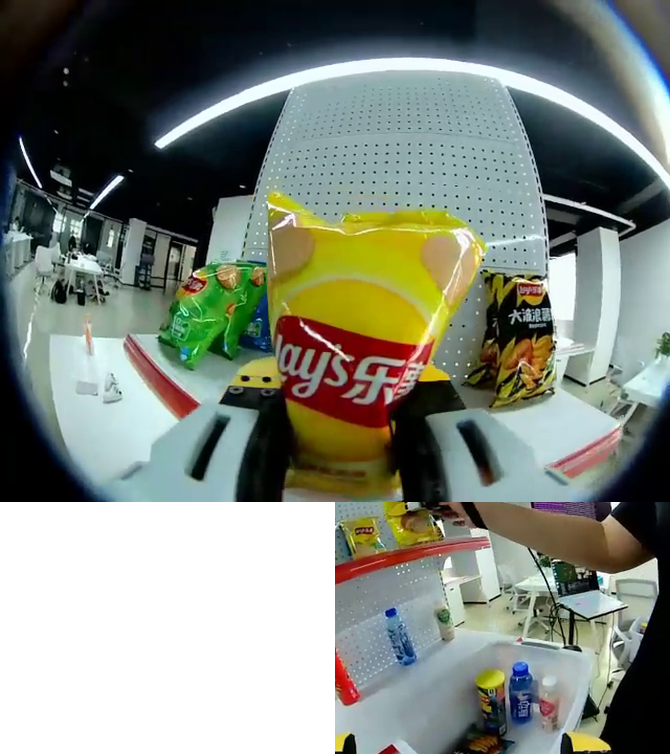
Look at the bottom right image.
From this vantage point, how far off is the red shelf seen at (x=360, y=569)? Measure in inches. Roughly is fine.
~12 in
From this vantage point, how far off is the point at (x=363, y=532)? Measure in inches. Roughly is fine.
~17 in
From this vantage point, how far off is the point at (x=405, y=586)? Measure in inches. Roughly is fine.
~28 in
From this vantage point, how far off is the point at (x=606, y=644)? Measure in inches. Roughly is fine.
~92 in
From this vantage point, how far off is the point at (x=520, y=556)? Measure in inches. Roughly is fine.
~193 in
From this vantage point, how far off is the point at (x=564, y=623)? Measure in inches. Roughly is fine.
~120 in
